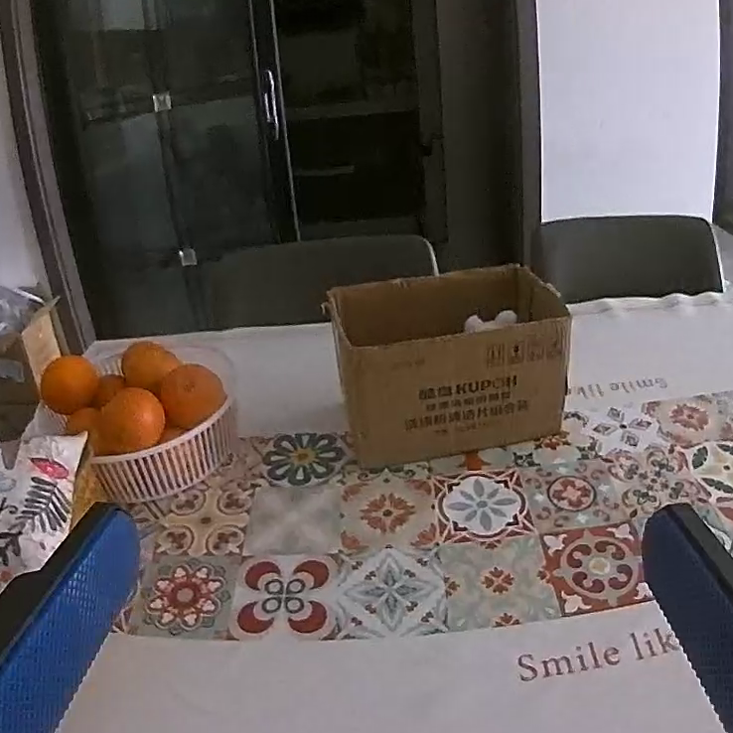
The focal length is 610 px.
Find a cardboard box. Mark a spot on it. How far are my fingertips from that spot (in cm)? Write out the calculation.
Where the fingertips would meet: pixel (389, 494), depth ≈ 13.1 cm
Cardboard box: pixel (427, 387), depth ≈ 60.2 cm
Forward = object depth − fingertip depth = 60.2 − 13.1 = 47.1 cm
Right of the fingertips ≈ 3.7 cm
Down from the fingertips ≈ 1.7 cm
Distance = √(forward² + right² + down²) = √(47.1² + 3.7² + 1.7²) = 47.3 cm
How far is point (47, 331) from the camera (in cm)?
177.8
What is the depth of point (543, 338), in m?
0.60
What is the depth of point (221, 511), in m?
0.59
